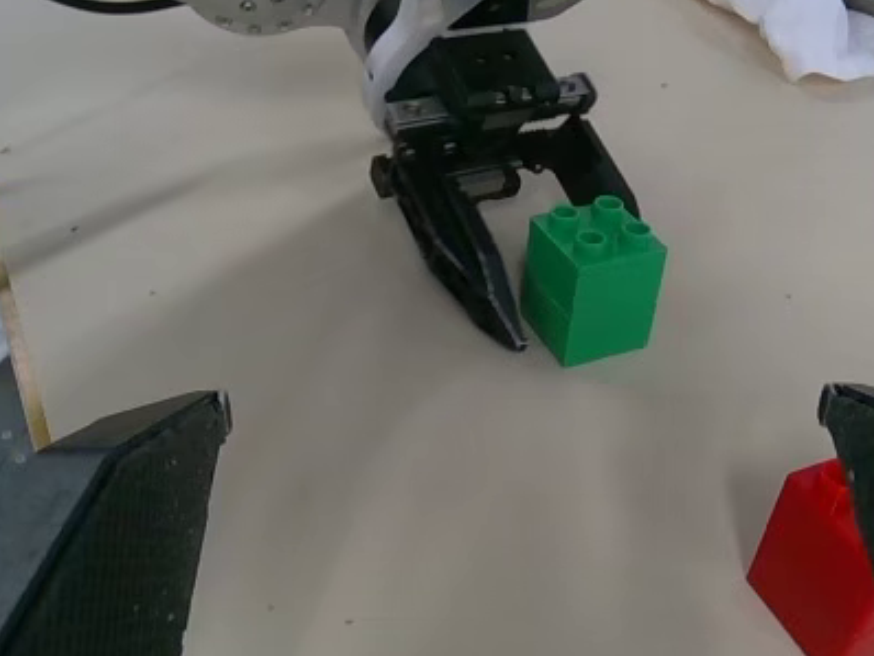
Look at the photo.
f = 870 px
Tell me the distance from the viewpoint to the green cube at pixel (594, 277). 26.0cm
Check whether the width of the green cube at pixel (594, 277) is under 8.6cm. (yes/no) Yes
